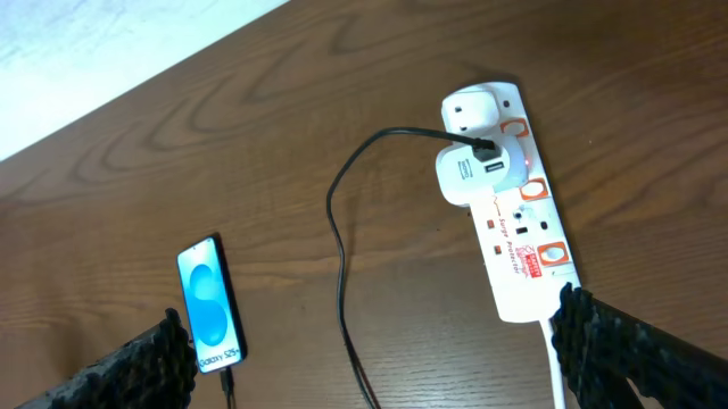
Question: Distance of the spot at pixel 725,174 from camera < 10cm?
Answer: No.

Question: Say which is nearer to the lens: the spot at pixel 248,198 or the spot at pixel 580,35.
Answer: The spot at pixel 580,35.

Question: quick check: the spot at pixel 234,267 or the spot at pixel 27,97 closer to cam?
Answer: The spot at pixel 234,267.

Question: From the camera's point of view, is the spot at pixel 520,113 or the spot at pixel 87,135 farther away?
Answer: The spot at pixel 87,135.

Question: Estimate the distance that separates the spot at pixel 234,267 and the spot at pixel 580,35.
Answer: 43.8cm.

